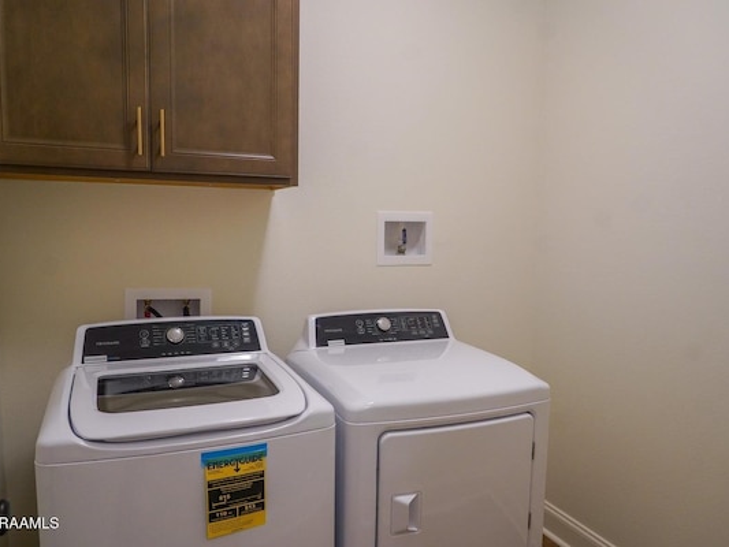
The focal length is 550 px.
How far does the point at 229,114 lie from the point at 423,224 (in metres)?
0.93

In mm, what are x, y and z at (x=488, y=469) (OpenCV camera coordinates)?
(328, 516, 1435)

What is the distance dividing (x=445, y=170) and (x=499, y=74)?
0.48 m

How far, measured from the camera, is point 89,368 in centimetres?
153

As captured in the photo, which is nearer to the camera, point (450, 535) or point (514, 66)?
point (450, 535)

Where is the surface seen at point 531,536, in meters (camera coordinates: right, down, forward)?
(0.47, 0.74, 1.53)

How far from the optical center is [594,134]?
2.10 m

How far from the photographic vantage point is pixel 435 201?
2.19 meters

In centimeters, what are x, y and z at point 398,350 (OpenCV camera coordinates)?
(12, 26, 184)

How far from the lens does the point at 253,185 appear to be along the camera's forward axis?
1.65 metres

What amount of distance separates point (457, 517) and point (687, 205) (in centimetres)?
121

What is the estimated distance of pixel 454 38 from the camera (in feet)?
7.10

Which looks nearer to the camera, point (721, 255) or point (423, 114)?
point (721, 255)

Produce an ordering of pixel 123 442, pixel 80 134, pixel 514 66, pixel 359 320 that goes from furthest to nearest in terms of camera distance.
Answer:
1. pixel 514 66
2. pixel 359 320
3. pixel 80 134
4. pixel 123 442

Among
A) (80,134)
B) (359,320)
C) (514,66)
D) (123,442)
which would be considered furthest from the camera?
(514,66)

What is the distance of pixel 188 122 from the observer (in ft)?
4.90

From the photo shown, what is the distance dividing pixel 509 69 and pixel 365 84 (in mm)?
666

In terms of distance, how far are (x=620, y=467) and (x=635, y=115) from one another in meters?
1.28

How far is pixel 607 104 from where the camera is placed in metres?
2.04

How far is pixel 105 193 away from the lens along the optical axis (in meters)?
1.73

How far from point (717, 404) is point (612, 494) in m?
0.60

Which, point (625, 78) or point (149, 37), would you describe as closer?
point (149, 37)

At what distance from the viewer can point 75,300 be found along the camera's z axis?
5.67ft
